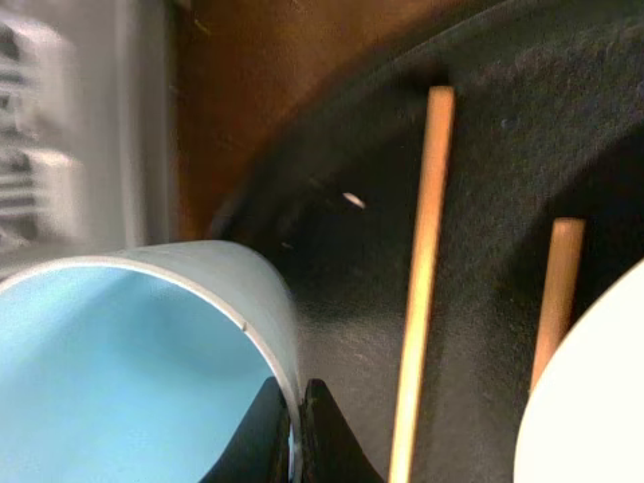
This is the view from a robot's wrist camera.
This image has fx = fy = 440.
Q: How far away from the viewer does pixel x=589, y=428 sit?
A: I'd estimate 0.124 m.
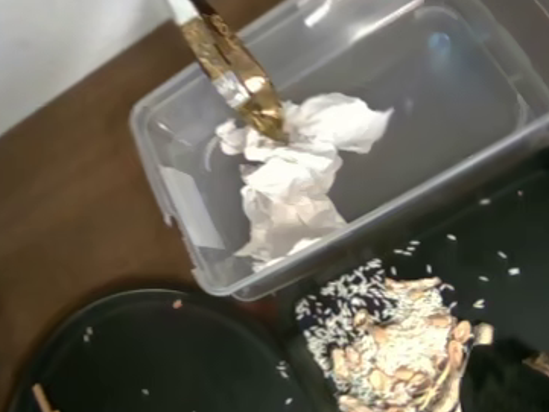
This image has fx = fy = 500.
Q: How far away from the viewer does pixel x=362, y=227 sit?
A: I'd estimate 0.368 m.
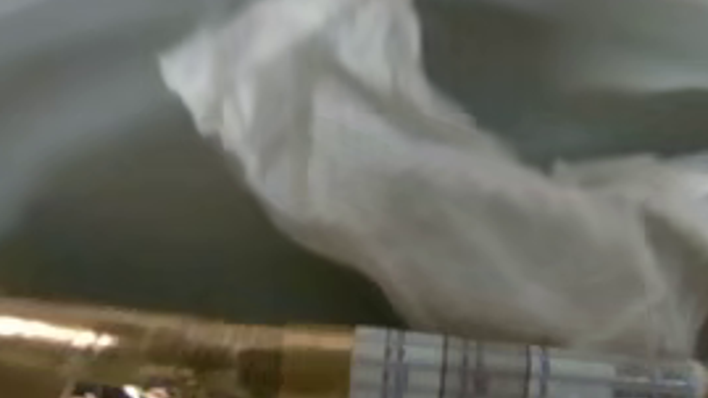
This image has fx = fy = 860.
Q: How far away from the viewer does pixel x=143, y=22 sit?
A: I'd estimate 0.086 m.
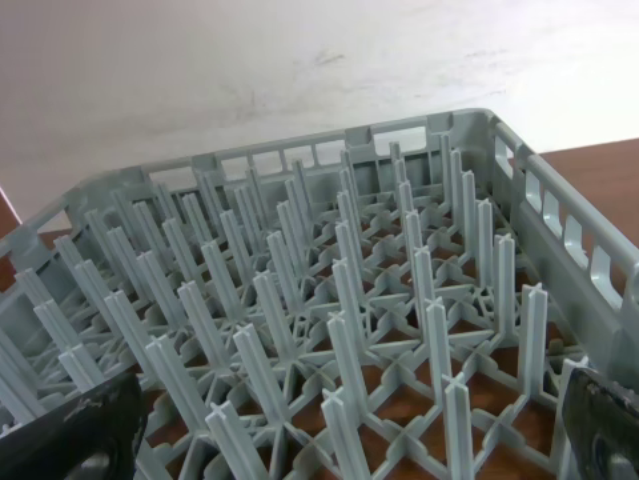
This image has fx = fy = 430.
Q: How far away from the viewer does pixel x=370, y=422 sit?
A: I'd estimate 0.262 m.
